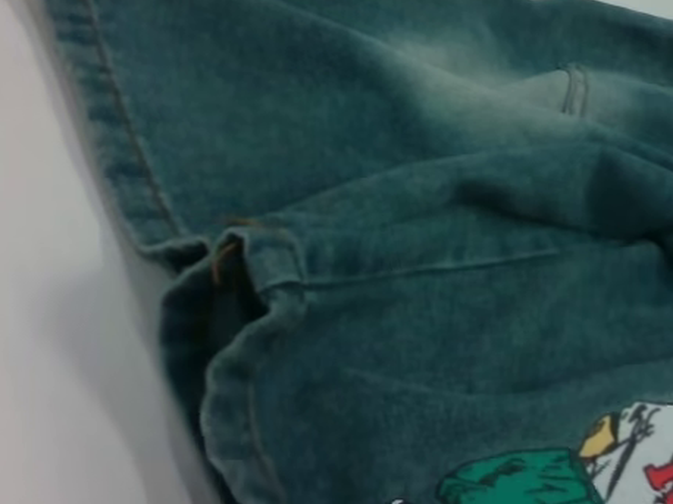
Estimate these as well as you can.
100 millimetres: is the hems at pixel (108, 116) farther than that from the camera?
yes
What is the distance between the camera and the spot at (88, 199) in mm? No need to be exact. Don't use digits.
two hundred sixty-five millimetres
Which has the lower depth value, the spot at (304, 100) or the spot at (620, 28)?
the spot at (304, 100)
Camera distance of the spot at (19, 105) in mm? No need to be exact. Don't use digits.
two hundred eighty-one millimetres
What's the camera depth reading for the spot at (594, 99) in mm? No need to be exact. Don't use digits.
four hundred thirteen millimetres
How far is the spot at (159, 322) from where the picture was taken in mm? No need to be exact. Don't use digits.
two hundred thirty-eight millimetres
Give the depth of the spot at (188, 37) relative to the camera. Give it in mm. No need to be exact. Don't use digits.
three hundred thirty-five millimetres
